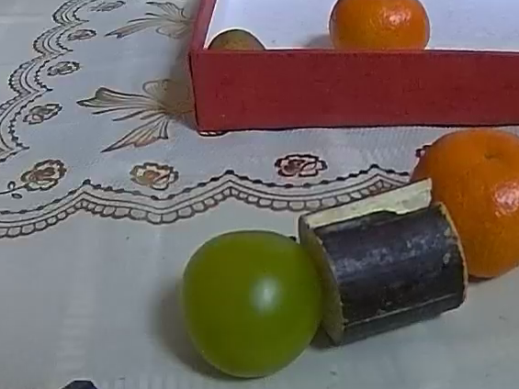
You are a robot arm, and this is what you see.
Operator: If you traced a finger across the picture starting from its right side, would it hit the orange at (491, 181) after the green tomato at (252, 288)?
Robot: No.
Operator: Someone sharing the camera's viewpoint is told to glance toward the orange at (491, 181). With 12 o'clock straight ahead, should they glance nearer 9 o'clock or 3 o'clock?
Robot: 3 o'clock.
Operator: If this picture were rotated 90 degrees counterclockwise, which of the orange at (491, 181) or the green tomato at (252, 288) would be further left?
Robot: The orange.
